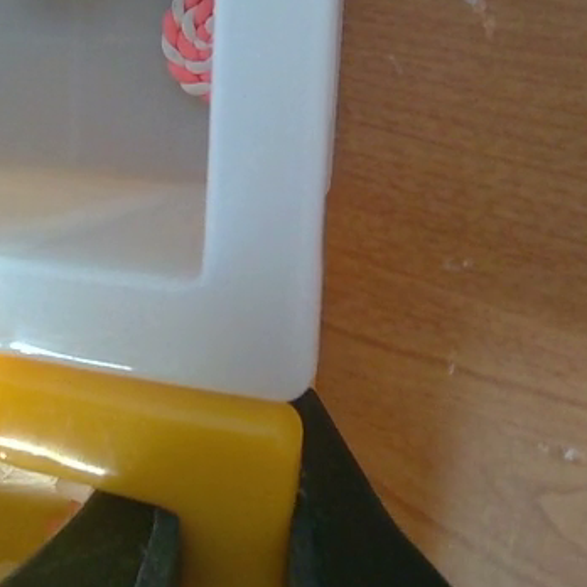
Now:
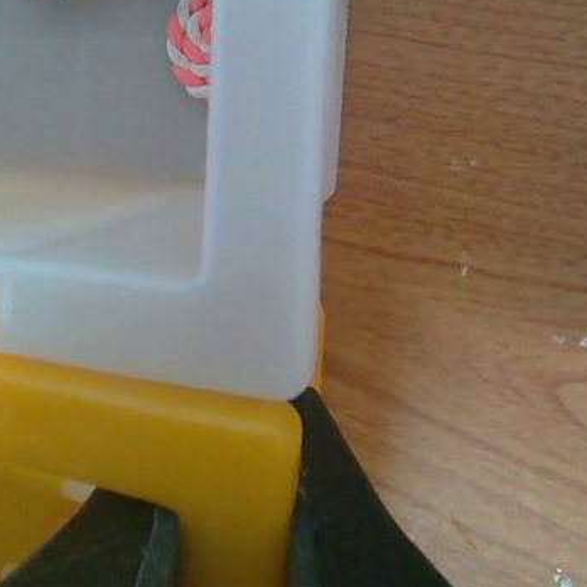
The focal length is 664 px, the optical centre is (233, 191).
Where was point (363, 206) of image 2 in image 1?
[355, 295]
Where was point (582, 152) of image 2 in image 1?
[577, 264]
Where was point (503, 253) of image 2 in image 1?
[491, 357]
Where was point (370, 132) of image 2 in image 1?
[365, 223]
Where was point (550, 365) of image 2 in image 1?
[534, 472]
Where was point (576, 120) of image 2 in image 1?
[571, 231]
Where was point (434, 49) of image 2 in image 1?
[432, 147]
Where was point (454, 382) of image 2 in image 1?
[437, 476]
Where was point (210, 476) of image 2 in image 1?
moved
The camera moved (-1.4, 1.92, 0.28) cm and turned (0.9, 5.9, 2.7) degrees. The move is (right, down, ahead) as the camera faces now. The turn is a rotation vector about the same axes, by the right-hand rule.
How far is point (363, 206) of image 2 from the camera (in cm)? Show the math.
Same point in image 1: (355, 295)
Lens distortion: small
Corrected for the turn = (355, 295) rotated by (-0.9, -5.9, -2.7) degrees = (291, 300)
Shift in y = 300 − 206 = 94 px
Pixels from centre = 300 − 191 = 109 px
Depth = (focal length × move down − pixels from centre × move ahead) / shift = (664 × 1.92 − 109 × 0.28) / 94 = (1274.88 − 30.52) / 94 = 1244.36 / 94 = 13.2 cm
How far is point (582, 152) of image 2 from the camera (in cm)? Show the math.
Same point in image 1: (577, 264)
Lens distortion: small
Corrected for the turn = (577, 264) rotated by (-0.9, -5.9, -2.7) degrees = (498, 257)
Shift in y = 257 − 152 = 105 px
Pixels from centre = 257 − 191 = 66 px
Depth = (focal length × move down − pixels from centre × move ahead) / shift = (664 × 1.92 − 66 × 0.28) / 105 = (1274.88 − 18.48) / 105 = 1256.4 / 105 = 12.0 cm
